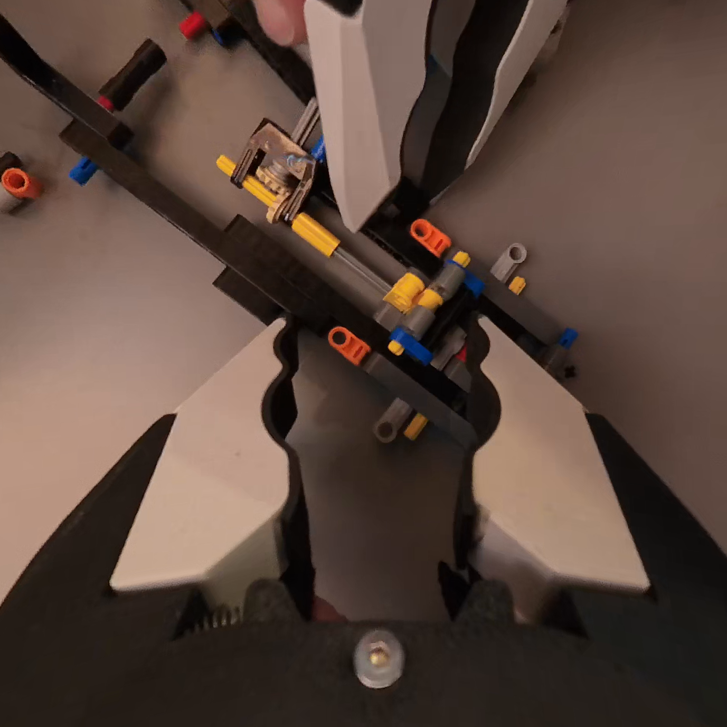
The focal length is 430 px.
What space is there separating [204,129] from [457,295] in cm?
10.7

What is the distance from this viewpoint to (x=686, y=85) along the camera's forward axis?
0.534 ft

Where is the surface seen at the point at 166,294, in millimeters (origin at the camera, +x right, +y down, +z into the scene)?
(-68, -25, 153)

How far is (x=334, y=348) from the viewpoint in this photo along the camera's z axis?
0.156m

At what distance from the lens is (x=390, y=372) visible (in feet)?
0.470

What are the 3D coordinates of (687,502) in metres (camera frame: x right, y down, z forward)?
(0.130, 0.055, 0.164)

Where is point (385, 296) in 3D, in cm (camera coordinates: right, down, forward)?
(0.8, -2.4, 14.7)

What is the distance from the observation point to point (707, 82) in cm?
16.3

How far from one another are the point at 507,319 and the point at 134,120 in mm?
149

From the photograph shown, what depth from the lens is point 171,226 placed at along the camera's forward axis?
153mm

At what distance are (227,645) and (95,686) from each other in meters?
0.016

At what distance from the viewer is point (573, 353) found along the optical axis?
16.1 cm

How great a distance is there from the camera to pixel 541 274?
0.527ft

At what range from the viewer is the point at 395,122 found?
10.2 centimetres

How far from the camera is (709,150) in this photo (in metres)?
0.163
